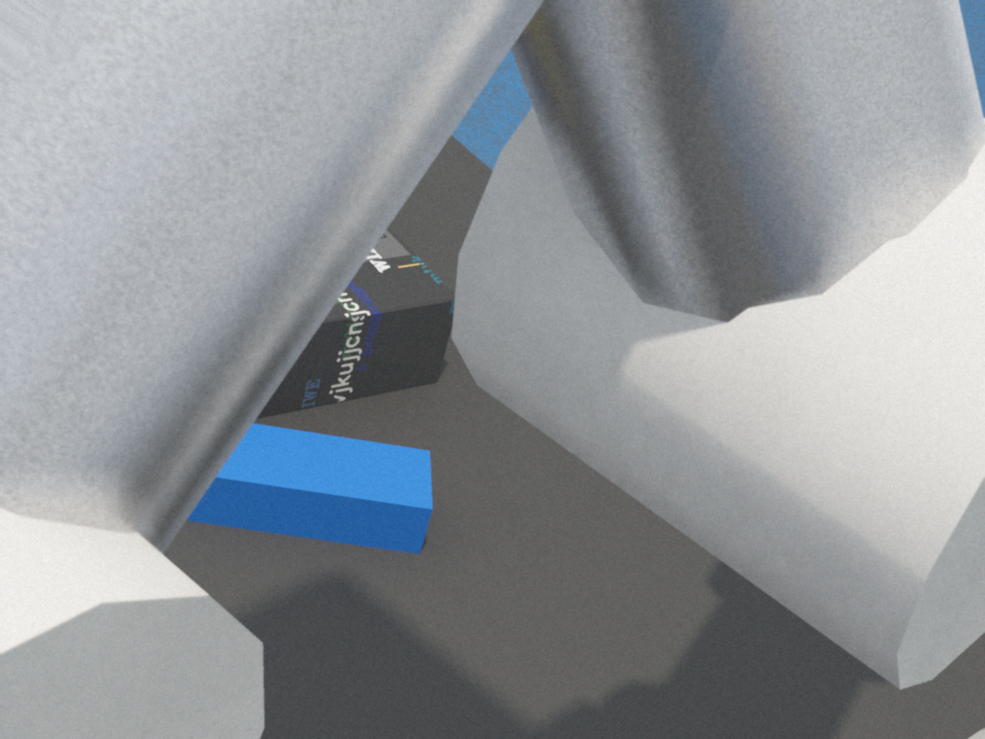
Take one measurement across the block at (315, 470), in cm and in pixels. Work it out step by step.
Actual size ≈ 3.5 cm
Edges: (306, 537), (321, 434)
Size in pixels = √((321 - 306)² + (537 - 434)²) = 104 px
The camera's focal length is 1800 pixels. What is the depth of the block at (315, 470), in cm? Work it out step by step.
Distance = focal length × actual size / size in pixels = 1800 × 3.5 / 104 = 60.6 cm
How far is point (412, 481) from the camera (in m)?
0.577
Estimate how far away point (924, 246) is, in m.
0.266
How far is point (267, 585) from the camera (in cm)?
55.0
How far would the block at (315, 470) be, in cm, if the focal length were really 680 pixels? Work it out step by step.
Distance = focal length × actual size / size in pixels = 680 × 3.5 / 104 = 22.9 cm
